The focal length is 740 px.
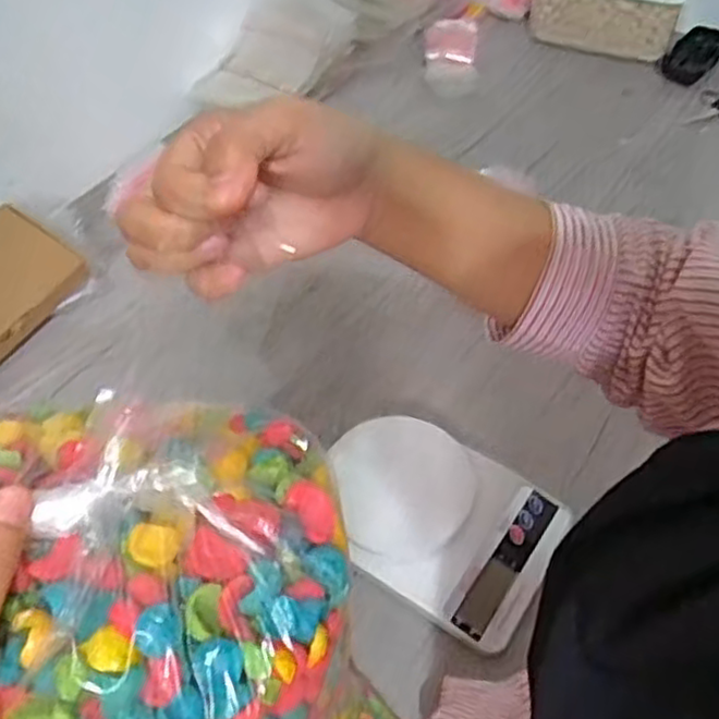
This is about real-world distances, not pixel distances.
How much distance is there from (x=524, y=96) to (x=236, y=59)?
360 millimetres

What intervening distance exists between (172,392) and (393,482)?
23.3 cm

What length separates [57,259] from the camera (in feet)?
2.29

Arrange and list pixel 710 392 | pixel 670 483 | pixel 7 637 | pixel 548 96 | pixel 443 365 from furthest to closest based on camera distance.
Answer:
pixel 548 96, pixel 443 365, pixel 710 392, pixel 670 483, pixel 7 637

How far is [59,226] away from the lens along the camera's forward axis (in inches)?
28.41

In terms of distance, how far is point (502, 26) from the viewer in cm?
103.2

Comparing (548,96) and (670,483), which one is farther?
(548,96)

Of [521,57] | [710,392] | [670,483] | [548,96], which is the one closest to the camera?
[670,483]

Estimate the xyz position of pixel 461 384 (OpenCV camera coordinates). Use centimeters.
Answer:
(8.9, 2.1, 64.5)

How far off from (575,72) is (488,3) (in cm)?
17.6

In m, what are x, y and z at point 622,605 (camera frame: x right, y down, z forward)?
(0.088, 0.083, 0.249)

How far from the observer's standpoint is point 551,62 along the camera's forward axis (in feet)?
3.23

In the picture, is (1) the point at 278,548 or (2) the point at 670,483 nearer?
(1) the point at 278,548

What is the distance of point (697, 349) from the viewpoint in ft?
1.09

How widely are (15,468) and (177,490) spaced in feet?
0.21

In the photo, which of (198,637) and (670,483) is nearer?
(198,637)

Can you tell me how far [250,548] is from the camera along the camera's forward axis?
0.760 feet

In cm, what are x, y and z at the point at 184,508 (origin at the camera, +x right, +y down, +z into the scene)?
(-5.5, 4.6, 23.1)

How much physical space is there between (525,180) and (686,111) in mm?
240

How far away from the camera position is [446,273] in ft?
1.14

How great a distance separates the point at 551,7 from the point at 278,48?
0.35 meters

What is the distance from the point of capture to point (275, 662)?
0.719 ft

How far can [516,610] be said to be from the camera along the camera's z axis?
0.52 m
